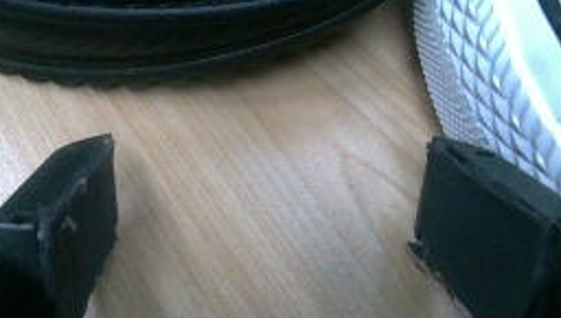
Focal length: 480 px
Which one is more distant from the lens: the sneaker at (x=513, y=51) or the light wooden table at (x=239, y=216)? light wooden table
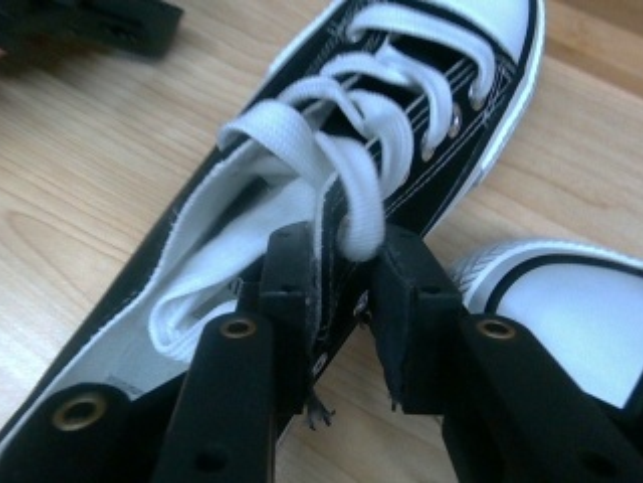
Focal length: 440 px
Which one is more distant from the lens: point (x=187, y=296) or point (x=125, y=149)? point (x=125, y=149)
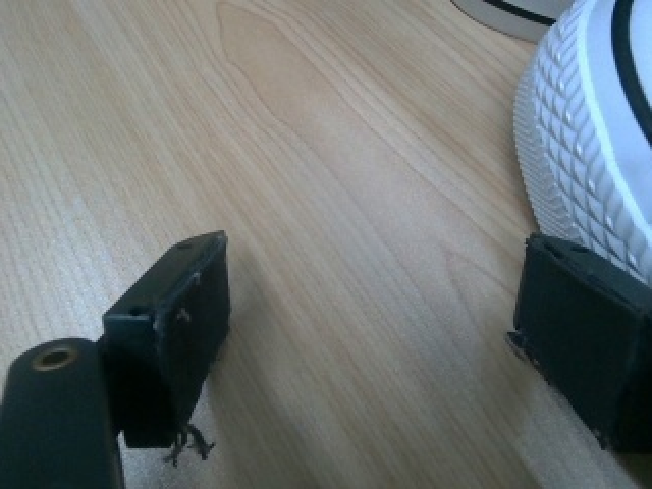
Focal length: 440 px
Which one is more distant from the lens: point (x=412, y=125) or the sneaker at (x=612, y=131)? point (x=412, y=125)
